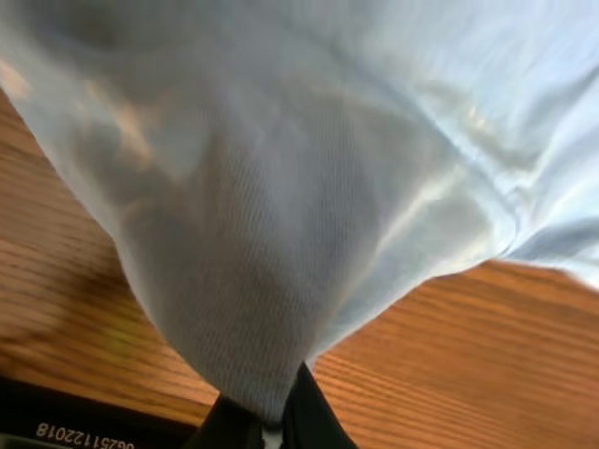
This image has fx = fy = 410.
Input: What is the distance between the camera and pixel <235, 19>? Reply in plain English.
Output: The distance from the camera to pixel <235, 19> comes out to 12.1 cm.
Input: Pixel <507, 28>: less than 6 cm from camera? True or false?
Output: false
Input: Tell me how far it is between pixel <384, 408> and the cloth @ <288, 187>. Reply in plain English. It may not be in the frame, in which case answer "absent".
Output: Pixel <384, 408> and the cloth @ <288, 187> are 16.3 cm apart.
